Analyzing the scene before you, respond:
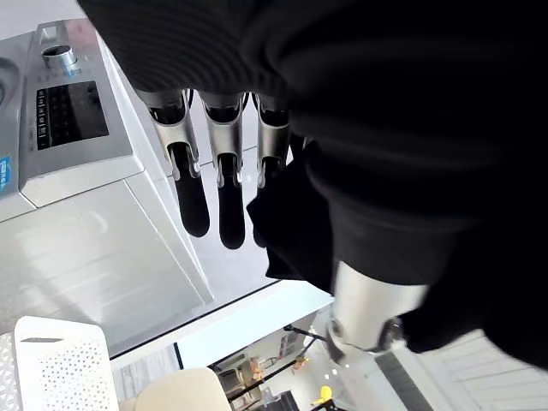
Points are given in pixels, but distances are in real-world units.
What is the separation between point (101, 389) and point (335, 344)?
572mm

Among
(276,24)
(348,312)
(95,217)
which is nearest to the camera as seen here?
(276,24)

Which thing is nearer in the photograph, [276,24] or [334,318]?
[276,24]

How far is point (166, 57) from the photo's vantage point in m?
0.069

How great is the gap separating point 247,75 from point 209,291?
626mm

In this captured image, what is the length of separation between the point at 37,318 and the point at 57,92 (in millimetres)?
345

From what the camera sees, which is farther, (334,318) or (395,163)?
(334,318)

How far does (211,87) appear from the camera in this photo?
0.077 meters

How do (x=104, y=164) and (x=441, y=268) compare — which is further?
(x=104, y=164)

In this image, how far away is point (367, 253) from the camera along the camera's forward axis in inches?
2.74

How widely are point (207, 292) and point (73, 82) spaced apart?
1.566ft

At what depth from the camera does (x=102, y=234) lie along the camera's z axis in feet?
1.147

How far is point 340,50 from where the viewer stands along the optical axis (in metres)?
0.050

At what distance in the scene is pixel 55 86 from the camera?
0.349 metres

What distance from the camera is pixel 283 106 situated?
0.087 meters

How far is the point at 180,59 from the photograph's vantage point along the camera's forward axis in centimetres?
6.9

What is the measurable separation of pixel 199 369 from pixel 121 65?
2.034 ft

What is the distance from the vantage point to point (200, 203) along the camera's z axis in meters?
0.139

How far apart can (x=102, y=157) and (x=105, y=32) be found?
25.9 centimetres

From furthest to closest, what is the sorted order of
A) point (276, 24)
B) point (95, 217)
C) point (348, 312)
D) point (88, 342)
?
point (88, 342) → point (95, 217) → point (348, 312) → point (276, 24)

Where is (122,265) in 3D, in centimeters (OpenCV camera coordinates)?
(-25.1, 7.9, 41.0)

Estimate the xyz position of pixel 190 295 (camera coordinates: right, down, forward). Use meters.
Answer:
(-0.207, 0.186, 0.595)

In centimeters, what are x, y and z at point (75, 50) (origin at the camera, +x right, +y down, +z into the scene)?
(-33.5, -27.2, 41.8)
